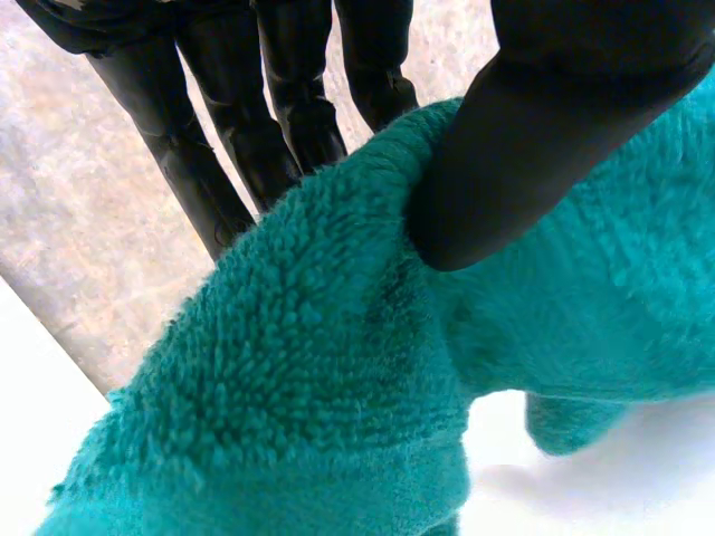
[request] What distance is there between the spot at (30, 154) and the spot at (53, 276) in centimeters? Tell me briefly.
[reply] Best guess: 17.0 centimeters.
[request] What distance is there between the spot at (133, 180) and the spot at (131, 342) in centimeters? Tell me briefly.
[reply] Best guess: 25.3 centimeters.
[request] What distance is there between the spot at (130, 201) and the spot at (150, 246) in centimeters? Tell me briefly.
[reply] Best guess: 7.1 centimeters.
